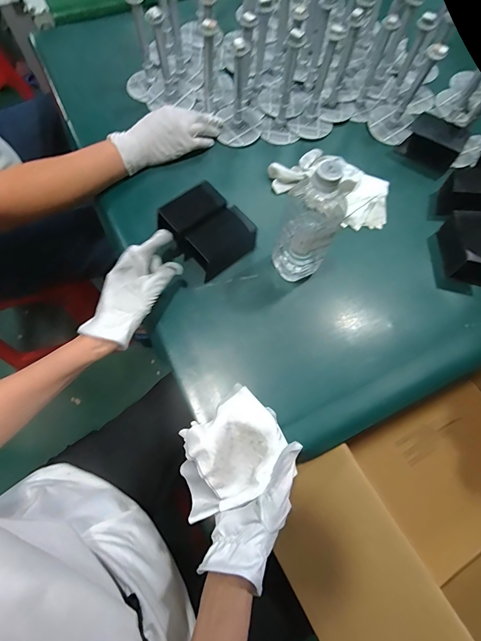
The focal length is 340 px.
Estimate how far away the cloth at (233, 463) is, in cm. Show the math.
Opposite edges: (188, 519), (287, 442)
True size ≈ 15.2 cm
Size in the image = √((287 - 188)² + (519 - 442)²) = 125 px
Distance = focal length · true size / size in the image = 340 · 15.2 / 125 = 41.3 cm
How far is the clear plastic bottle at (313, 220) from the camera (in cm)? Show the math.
Opposite edges: (331, 159), (294, 282)
True size ≈ 17.2 cm
Size in the image = √((331 - 294)² + (282 - 159)²) = 128 px
Distance = focal length · true size / size in the image = 340 · 17.2 / 128 = 45.7 cm
